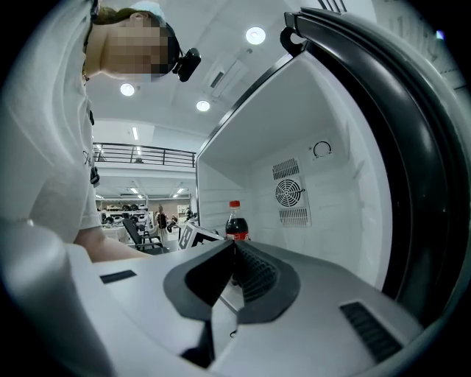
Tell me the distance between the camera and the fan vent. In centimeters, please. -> 31.9 cm.
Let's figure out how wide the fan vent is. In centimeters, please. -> 8.2 cm.
